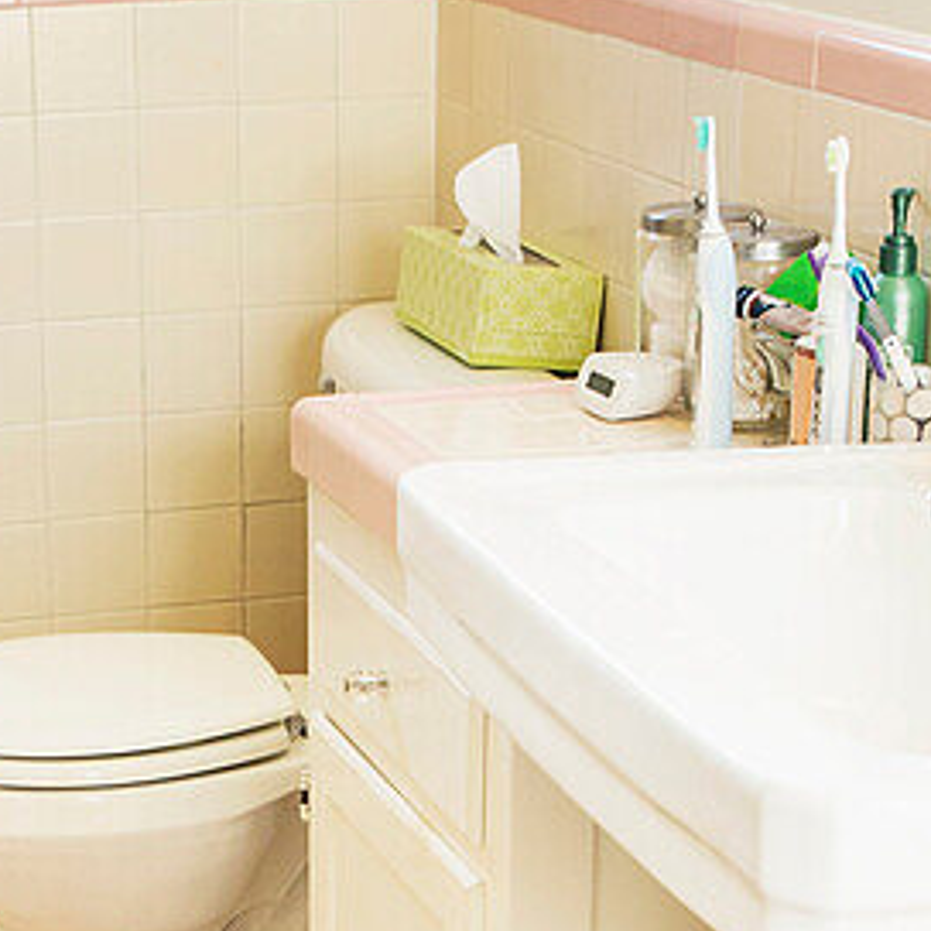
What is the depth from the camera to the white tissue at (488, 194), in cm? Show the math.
Edges: (502, 143), (504, 260)
Physical span parallel to the image plane ≈ 12.7 cm
Span in the image = √((504 - 502)² + (260 - 143)²) = 117 px
Focal length ≈ 2890 px
Distance = focal length · physical span / span in the image = 2890 · 12.7 / 117 = 313.7 cm
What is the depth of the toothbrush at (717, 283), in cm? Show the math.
Edges: (715, 123), (708, 449)
Physical span parallel to the image plane ≈ 27.1 cm
Span in the image = √((715 - 708)² + (449 - 123)²) = 326 px
Distance = focal length · physical span / span in the image = 2890 · 27.1 / 326 = 240.2 cm
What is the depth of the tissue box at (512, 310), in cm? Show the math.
Edges: (397, 286), (601, 330)
Physical span parallel to the image plane ≈ 21.8 cm
Span in the image = √((601 - 397)² + (330 - 286)²) = 209 px
Distance = focal length · physical span / span in the image = 2890 · 21.8 / 209 = 301.4 cm
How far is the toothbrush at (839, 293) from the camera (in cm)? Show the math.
Edges: (841, 136), (839, 448)
Physical span parallel to the image plane ≈ 24.8 cm
Span in the image = √((841 - 839)² + (448 - 136)²) = 312 px
Distance = focal length · physical span / span in the image = 2890 · 24.8 / 312 = 229.7 cm
